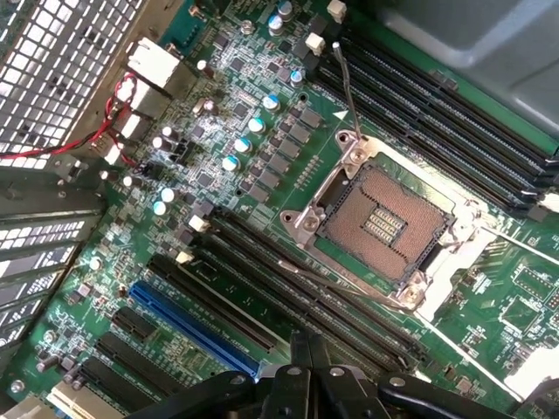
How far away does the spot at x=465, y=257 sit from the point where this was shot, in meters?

0.184 meters

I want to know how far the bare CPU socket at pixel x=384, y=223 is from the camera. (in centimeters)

19.8 centimeters

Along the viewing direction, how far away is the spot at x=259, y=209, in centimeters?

20.5 centimeters

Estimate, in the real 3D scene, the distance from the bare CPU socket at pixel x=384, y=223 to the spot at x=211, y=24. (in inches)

6.1 inches

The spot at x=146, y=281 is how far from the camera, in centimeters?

21.5 centimeters

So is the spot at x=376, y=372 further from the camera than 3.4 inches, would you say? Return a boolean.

True

